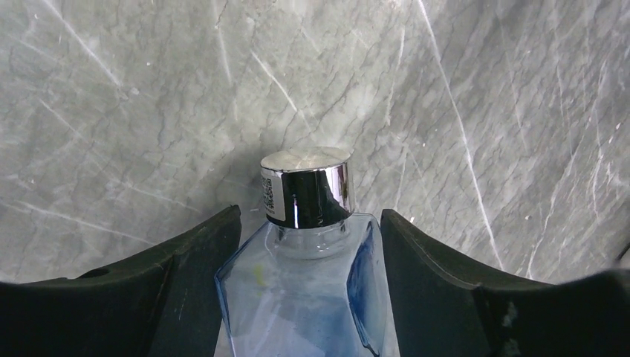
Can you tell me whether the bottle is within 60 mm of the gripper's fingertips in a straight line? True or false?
True.
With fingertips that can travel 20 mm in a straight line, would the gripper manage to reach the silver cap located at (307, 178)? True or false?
False.
